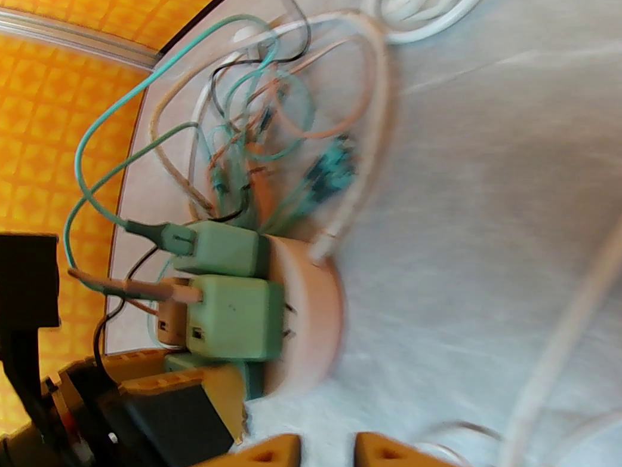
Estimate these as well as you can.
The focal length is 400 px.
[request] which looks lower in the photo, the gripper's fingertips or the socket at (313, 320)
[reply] In the photo, the gripper's fingertips appear lower than the socket at (313, 320).
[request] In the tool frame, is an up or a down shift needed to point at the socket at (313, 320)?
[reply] In gripper coordinates, the vertical direction toward the socket at (313, 320) is down.
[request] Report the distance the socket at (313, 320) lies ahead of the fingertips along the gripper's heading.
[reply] The socket at (313, 320) lies ahead of the gripper tips, along the gripper axis, by 10.3 cm.
